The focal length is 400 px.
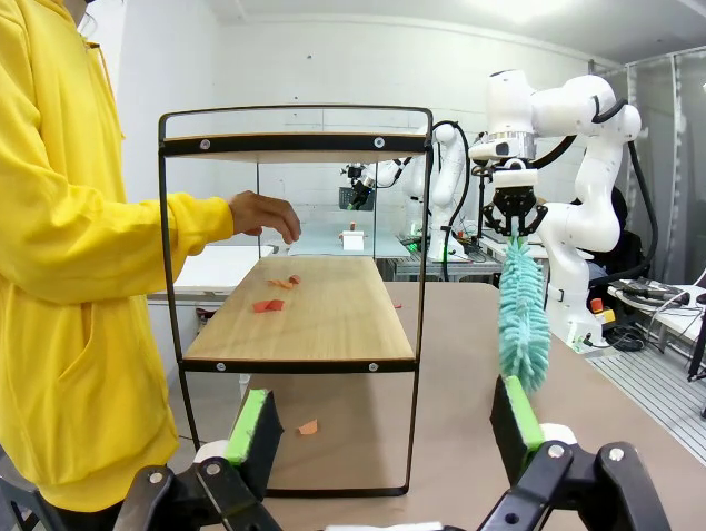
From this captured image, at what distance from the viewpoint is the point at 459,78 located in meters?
3.475

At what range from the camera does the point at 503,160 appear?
64.3 centimetres

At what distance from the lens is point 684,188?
2.357 meters

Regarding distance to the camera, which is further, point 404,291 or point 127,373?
point 404,291

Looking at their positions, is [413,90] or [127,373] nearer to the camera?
[127,373]

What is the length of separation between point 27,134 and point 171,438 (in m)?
0.449

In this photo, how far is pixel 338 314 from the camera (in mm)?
423

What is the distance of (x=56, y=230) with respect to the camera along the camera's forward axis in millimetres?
300

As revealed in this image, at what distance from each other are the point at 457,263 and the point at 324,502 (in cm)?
179.8

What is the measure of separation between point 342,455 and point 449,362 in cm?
29.2

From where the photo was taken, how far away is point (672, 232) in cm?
253.1

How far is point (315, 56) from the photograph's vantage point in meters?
3.339

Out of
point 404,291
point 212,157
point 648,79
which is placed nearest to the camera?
point 212,157

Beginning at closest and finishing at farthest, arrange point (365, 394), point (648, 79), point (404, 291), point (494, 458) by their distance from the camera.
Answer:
point (494, 458), point (365, 394), point (404, 291), point (648, 79)

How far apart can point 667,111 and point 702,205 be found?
0.833 metres

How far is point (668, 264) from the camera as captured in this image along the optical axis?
2570 mm

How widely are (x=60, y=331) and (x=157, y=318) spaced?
183.7 centimetres

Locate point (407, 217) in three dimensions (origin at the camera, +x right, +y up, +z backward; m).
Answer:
(0.421, 0.373, -3.077)

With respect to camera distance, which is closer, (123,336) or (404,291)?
(123,336)

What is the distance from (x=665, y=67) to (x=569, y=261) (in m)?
2.953

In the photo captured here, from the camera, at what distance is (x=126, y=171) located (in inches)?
69.80

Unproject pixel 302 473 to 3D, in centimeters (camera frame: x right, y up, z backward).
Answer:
(-5.5, -22.4, -39.2)

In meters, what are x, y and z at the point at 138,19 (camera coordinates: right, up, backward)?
(-1.113, 1.288, -1.605)
